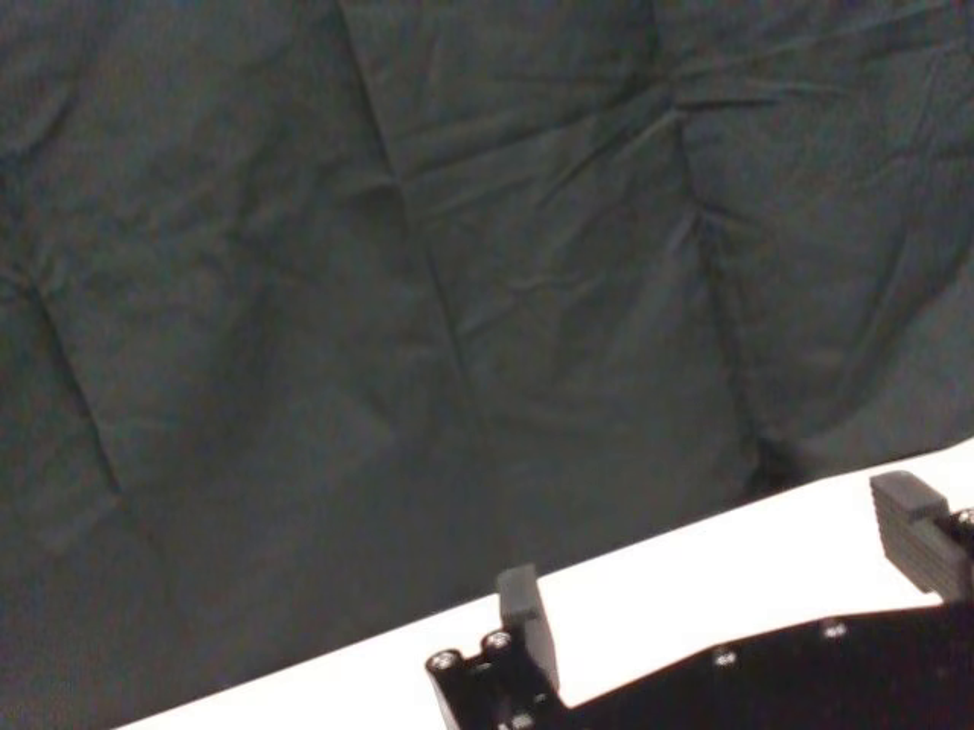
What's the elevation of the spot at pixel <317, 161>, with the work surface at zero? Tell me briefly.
It's 28.3 cm up.
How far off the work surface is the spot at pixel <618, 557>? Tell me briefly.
It's 0.0 cm up.
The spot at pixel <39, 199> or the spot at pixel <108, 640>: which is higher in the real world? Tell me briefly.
It's the spot at pixel <39, 199>.
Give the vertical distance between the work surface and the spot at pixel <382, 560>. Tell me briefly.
It's 5.0 cm up.
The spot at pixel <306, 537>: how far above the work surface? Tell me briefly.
Its height is 8.1 cm.
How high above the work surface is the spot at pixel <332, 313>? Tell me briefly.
It's 20.3 cm up.
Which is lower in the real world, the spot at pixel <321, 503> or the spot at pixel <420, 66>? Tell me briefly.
It's the spot at pixel <321, 503>.
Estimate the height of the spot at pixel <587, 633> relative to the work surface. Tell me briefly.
It's 0.0 cm up.
